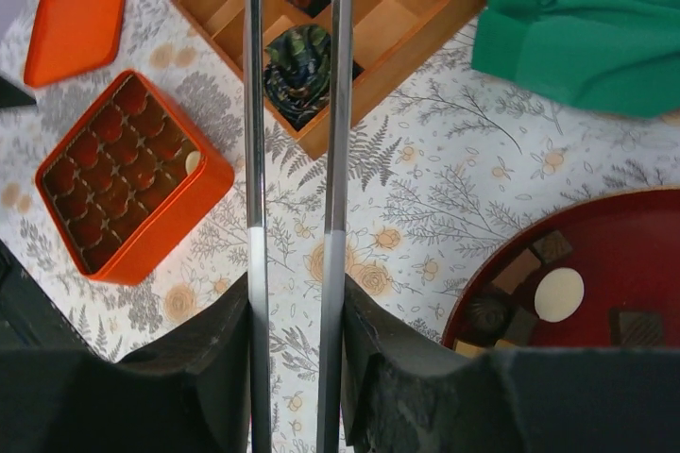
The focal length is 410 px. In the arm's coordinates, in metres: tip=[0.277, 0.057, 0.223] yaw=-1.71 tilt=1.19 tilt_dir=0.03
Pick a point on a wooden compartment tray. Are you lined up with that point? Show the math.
Wooden compartment tray: at (414, 38)
Going straight down, the gripper lands at: (297, 281)
Offset right in the image ≈ 0.038 m
Offset up in the image ≈ 0.235 m
Image right, in the arm's axes = (cos(yaw), sin(yaw)) = (cos(-1.71), sin(-1.71)) = (-0.139, -0.990)
Image up, in the arm's axes = (-sin(yaw), cos(yaw)) = (0.990, -0.139)
Move = offset right * image right + offset up * image up = 0.038 * (-0.139, -0.990) + 0.235 * (0.990, -0.139) = (0.227, -0.070) m
Target = tip + move = (0.277, 0.057) + (0.227, -0.070) = (0.504, -0.013) m
Distance to move = sqrt(0.227^2 + (-0.070)^2) = 0.238 m
Lined up (within 0.02 m)? 0.238 >= 0.02, so no
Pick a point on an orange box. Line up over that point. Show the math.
Orange box: at (135, 175)
Going straight down, the gripper lands at: (297, 281)
Offset right in the image ≈ -0.264 m
Offset up in the image ≈ 0.158 m
Image right, in the arm's axes = (cos(yaw), sin(yaw)) = (cos(-1.71), sin(-1.71)) = (-0.139, -0.990)
Image up, in the arm's axes = (-sin(yaw), cos(yaw)) = (0.990, -0.139)
Move = offset right * image right + offset up * image up = -0.264 * (-0.139, -0.990) + 0.158 * (0.990, -0.139) = (0.193, 0.239) m
Target = tip + move = (0.277, 0.057) + (0.193, 0.239) = (0.470, 0.296) m
Distance to move = sqrt(0.193^2 + 0.239^2) = 0.307 m
Lined up before the move (within 0.02 m)? 0.307 >= 0.02, so no
